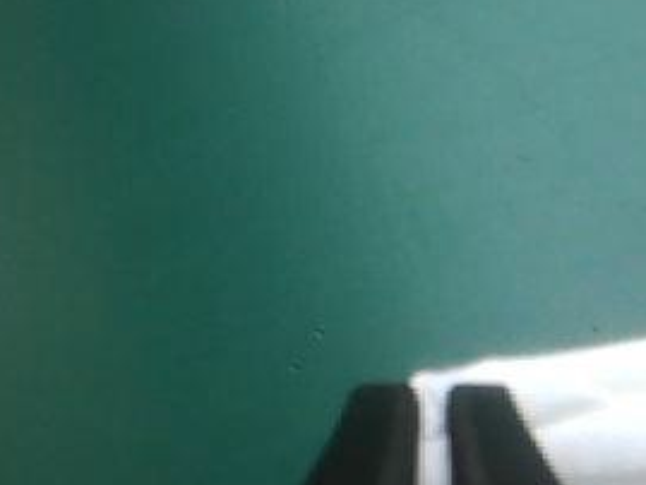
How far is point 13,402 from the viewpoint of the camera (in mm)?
404

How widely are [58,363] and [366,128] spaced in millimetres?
129

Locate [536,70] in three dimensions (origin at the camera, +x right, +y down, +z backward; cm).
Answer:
(7.5, -6.0, -40.9)

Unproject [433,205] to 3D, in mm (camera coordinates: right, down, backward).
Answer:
(37, -13, -399)

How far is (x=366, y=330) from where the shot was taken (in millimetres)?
388

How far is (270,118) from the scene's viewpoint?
1.389 feet

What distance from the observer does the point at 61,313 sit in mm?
413

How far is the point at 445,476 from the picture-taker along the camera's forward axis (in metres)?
0.108

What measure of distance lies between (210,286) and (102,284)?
3.8cm

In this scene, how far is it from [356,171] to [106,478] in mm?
127

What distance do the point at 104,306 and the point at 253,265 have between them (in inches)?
2.03

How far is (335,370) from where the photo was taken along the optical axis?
15.17 inches

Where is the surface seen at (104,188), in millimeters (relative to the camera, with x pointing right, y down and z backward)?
(-76, -19, -427)

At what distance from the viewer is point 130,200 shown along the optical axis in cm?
42.3

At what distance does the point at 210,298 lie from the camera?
1.324 ft

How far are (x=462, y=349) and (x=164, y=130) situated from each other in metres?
0.136

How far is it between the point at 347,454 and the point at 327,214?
30.5 centimetres

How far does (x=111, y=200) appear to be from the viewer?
0.425 m
